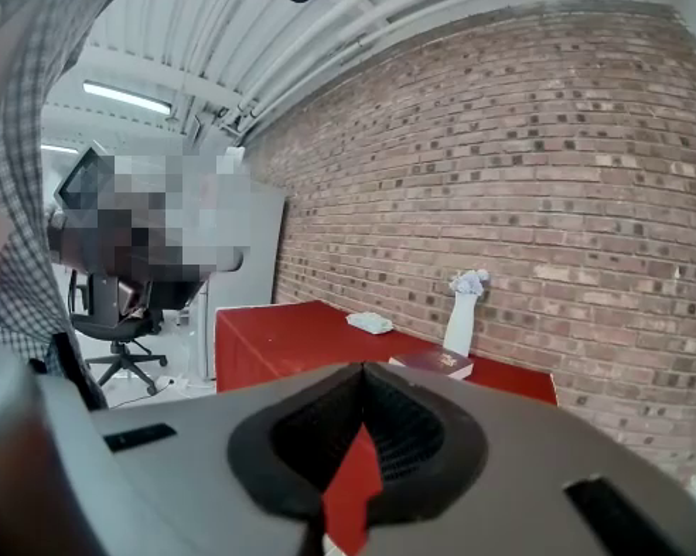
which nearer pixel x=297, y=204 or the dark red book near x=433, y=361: the dark red book near x=433, y=361
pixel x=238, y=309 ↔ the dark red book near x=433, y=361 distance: 84 cm
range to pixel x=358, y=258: 113 cm
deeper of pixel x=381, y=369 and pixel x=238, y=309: pixel x=238, y=309
